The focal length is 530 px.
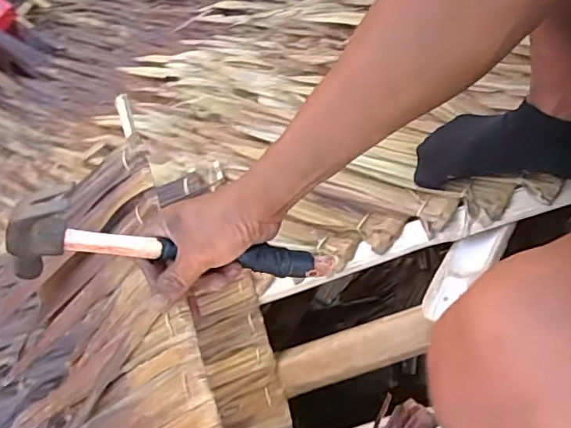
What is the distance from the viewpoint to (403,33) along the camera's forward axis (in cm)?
34.1

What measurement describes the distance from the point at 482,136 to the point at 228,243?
0.339m

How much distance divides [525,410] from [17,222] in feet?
1.113

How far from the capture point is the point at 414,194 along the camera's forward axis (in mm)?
680

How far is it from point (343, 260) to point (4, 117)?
3.275 ft

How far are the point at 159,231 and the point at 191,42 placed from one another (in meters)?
0.804

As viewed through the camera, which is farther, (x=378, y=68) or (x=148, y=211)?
(x=148, y=211)

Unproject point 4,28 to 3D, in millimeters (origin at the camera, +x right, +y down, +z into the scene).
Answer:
(-743, -491, 1406)

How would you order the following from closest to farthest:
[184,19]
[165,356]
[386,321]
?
[165,356], [386,321], [184,19]

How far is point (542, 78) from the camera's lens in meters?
0.516

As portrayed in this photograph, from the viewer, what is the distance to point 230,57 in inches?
39.72

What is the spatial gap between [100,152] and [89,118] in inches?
6.15

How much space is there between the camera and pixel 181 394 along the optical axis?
0.422 metres

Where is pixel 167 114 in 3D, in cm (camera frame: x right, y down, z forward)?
(-21.7, -18.2, 97.0)

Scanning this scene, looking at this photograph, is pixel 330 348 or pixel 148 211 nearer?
pixel 148 211

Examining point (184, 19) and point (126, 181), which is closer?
point (126, 181)

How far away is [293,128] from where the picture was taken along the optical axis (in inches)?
14.92

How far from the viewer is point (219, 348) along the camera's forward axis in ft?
2.382

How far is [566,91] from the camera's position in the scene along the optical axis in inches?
19.95

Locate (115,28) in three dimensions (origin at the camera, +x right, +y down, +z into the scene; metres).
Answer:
(-0.425, -0.465, 1.329)

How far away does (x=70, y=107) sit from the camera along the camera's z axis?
1231mm

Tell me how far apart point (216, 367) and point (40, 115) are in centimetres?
85.8

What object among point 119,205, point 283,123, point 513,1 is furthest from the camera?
point 283,123
